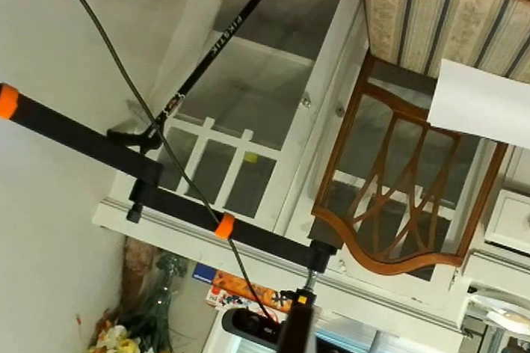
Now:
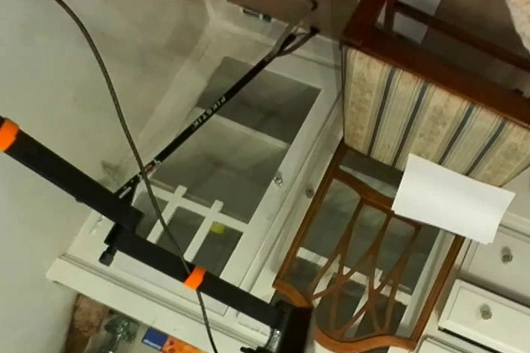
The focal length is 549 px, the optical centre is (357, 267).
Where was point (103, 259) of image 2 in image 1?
[130, 217]
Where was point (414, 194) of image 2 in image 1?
[450, 102]
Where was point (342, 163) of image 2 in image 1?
[371, 76]
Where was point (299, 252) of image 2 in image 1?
[335, 175]
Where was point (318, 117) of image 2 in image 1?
[341, 27]
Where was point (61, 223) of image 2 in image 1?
[98, 170]
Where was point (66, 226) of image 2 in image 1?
[103, 172]
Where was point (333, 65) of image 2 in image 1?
out of view
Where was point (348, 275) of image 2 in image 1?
[388, 195]
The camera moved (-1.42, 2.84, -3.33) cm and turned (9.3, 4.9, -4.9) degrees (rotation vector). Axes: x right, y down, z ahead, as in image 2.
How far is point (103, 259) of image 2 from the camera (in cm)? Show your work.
In image 1: (130, 217)
Lens distortion: small
Corrected for the turn = (130, 217) rotated by (-9.3, -4.9, 4.9) degrees = (76, 284)
Parallax in x = 76 - 103 = -27 px
Pixels from centre = 76 - 357 = -281 px
Depth = (focal length * move right - pixels from centre * move ahead) / parallax = (549 * (-1.42) - (-281) * (-3.33)) / (-27) = (-779.58 - 935.73) / (-27) = -1715.31 / (-27) = 63.5 cm
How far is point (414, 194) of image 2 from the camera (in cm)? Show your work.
In image 1: (450, 102)
Lens distortion: small
Corrected for the turn = (450, 102) rotated by (-9.3, -4.9, 4.9) degrees = (409, 203)
Parallax in y = 203 - 194 = 9 px, too small to triangulate
Depth by eye: about 147.9 cm
